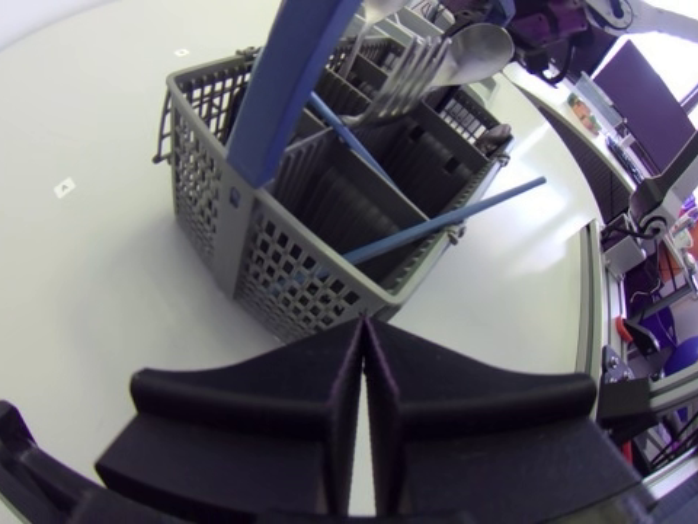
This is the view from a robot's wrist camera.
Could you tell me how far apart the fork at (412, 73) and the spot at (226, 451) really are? 218 mm
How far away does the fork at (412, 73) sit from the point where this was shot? 187 mm
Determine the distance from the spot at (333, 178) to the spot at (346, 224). 30 mm
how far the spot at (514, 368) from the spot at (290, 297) 234 mm
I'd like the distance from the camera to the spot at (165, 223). 215 mm
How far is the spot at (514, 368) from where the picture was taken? 278 mm
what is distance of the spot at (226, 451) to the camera 37 mm
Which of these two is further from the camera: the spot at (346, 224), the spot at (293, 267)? the spot at (346, 224)
